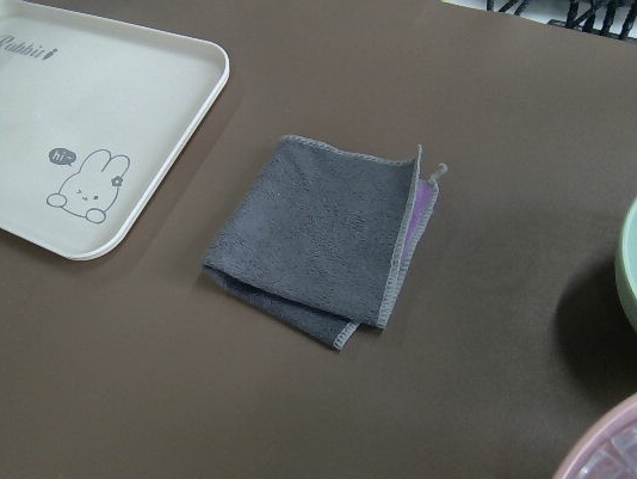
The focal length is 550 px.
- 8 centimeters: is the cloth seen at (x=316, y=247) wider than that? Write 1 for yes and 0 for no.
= 1
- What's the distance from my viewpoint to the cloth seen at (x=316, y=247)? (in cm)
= 36.5
